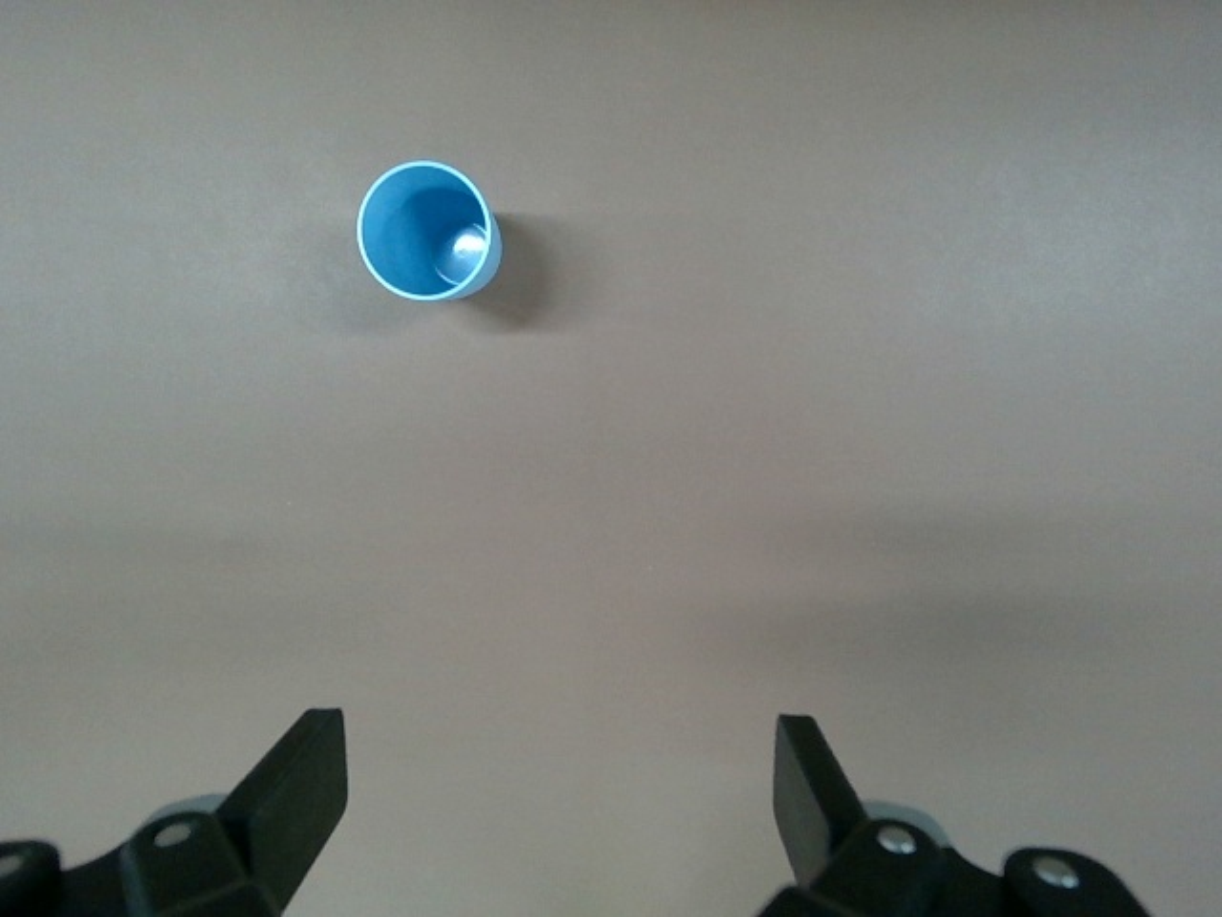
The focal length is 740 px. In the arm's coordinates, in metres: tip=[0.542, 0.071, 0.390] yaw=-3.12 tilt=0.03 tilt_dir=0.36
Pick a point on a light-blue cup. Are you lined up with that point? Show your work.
Light-blue cup: at (426, 224)
Where the gripper would land: (611, 474)
Offset right in the picture ≈ -0.126 m
Offset up in the picture ≈ 0.181 m
Picture right, in the arm's axes = (cos(yaw), sin(yaw)) = (cos(-3.12), sin(-3.12)) = (-1.000, -0.022)
Picture up, in the arm's axes = (-sin(yaw), cos(yaw)) = (0.022, -1.000)
Move = offset right * picture right + offset up * picture up = -0.126 * (-1.000, -0.022) + 0.181 * (0.022, -1.000) = (0.130, -0.178) m
Goal = tip + move = (0.542, 0.071) + (0.130, -0.178) = (0.672, -0.107) m
Distance to move = sqrt(0.130^2 + (-0.178)^2) = 0.220 m
Lined up (within 0.02 m)? 0.220 >= 0.02, so no
